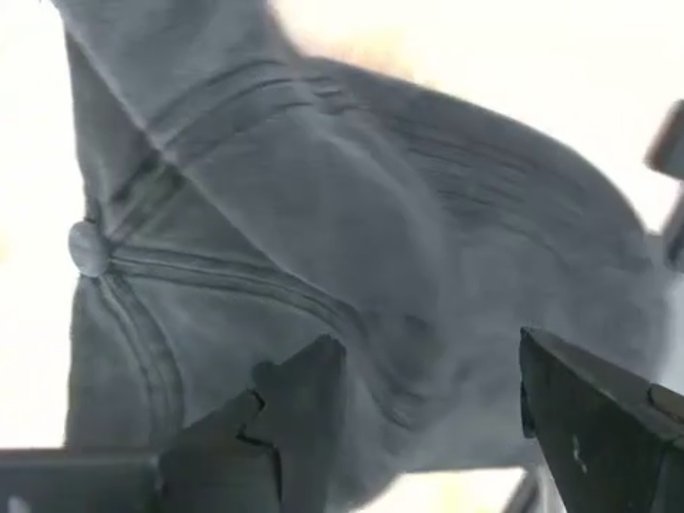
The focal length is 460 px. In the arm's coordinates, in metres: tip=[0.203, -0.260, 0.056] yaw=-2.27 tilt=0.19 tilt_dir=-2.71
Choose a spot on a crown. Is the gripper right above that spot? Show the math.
Crown: at (412, 271)
Where the gripper would land: (392, 257)
Gap right in the image: about 0.007 m
Gap up in the image: about -0.005 m
Image right, in the arm's axes = (cos(yaw), sin(yaw)) = (cos(-2.27), sin(-2.27)) = (-0.644, -0.765)
Image up, in the arm's axes = (-sin(yaw), cos(yaw)) = (0.765, -0.644)
Move = gap right * image right + gap up * image up = 0.007 * (-0.644, -0.765) + (-0.005) * (0.765, -0.644) = (-0.008, -0.002) m
New position = tip + move = (0.203, -0.260) + (-0.008, -0.002) = (0.195, -0.262) m
Distance to move = sqrt((-0.008)^2 + (-0.002)^2) = 0.008 m
Lined up (within 0.02 m)? 0.008 < 0.02, so yes
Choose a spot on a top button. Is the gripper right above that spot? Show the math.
Top button: at (89, 248)
Where the gripper would land: (392, 257)
Gap right in the image: about -0.097 m
Gap up in the image: about 0.007 m
Image right, in the arm's axes = (cos(yaw), sin(yaw)) = (cos(-2.27), sin(-2.27)) = (-0.644, -0.765)
Image up, in the arm's axes = (-sin(yaw), cos(yaw)) = (0.765, -0.644)
Move = gap right * image right + gap up * image up = -0.097 * (-0.644, -0.765) + 0.007 * (0.765, -0.644) = (0.068, 0.070) m
New position = tip + move = (0.203, -0.260) + (0.068, 0.070) = (0.271, -0.190) m
Distance to move = sqrt(0.068^2 + 0.070^2) = 0.098 m
Lined up (within 0.02 m)? 0.098 >= 0.02, so no
